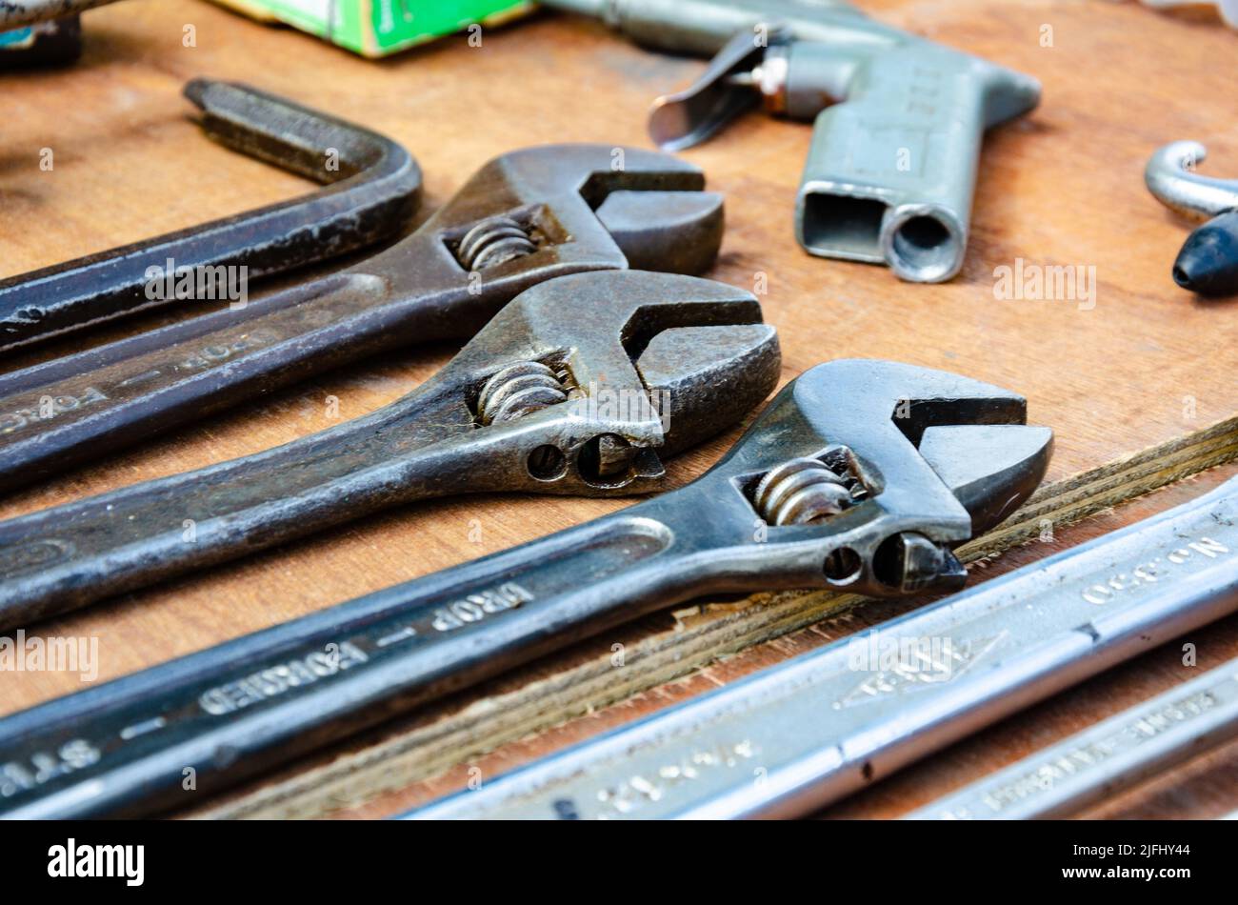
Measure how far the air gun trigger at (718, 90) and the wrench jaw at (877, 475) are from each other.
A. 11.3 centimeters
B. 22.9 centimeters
B.
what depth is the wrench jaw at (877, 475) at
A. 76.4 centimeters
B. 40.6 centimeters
B.
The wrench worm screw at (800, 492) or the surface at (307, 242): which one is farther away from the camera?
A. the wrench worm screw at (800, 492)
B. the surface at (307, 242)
B.
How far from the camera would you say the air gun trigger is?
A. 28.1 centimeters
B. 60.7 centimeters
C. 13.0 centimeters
B.
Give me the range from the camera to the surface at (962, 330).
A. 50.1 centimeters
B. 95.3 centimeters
A.
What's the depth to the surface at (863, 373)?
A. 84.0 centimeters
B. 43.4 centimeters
B.
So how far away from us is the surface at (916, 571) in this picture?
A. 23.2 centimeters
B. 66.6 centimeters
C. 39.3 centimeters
C.
